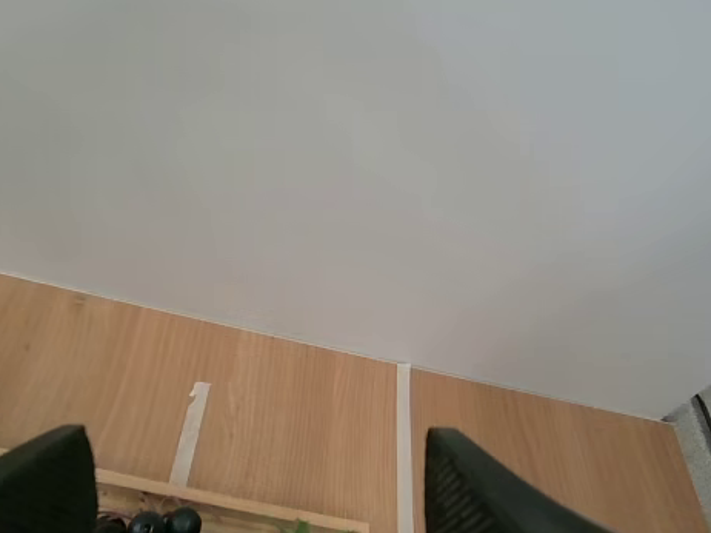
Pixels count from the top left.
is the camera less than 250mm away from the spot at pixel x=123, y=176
no
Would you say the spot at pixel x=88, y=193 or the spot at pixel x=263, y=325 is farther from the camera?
the spot at pixel x=263, y=325
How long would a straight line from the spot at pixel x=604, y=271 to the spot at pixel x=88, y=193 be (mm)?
about 362mm
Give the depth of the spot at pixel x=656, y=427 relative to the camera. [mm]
about 557mm
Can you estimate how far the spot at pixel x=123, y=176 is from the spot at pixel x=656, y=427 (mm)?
about 508mm
